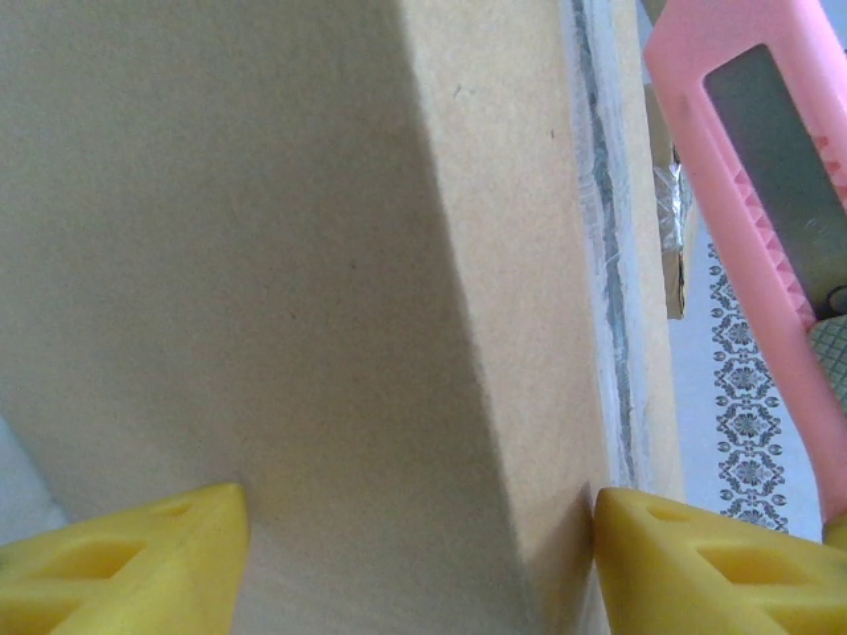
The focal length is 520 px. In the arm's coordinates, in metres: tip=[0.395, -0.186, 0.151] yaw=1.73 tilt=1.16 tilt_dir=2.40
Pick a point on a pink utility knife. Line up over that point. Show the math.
Pink utility knife: at (748, 73)
Spot straight below the gripper: (419, 511)
Error right in the image ~ 0.009 m
Error up in the image ~ 0.073 m
Image right, in the arm's axes = (cos(yaw), sin(yaw)) = (cos(1.73), sin(1.73)) = (-0.159, 0.987)
Image up, in the arm's axes = (-sin(yaw), cos(yaw)) = (-0.987, -0.159)
Move = error right * image right + error up * image up = 0.009 * (-0.159, 0.987) + 0.073 * (-0.987, -0.159) = (-0.073, -0.003) m
New position = tip + move = (0.395, -0.186) + (-0.073, -0.003) = (0.322, -0.189) m
Length of the move = sqrt((-0.073)**2 + (-0.003)**2) = 0.073 m
Lined up before moving (within 0.02 m)? 0.073 >= 0.02, so no
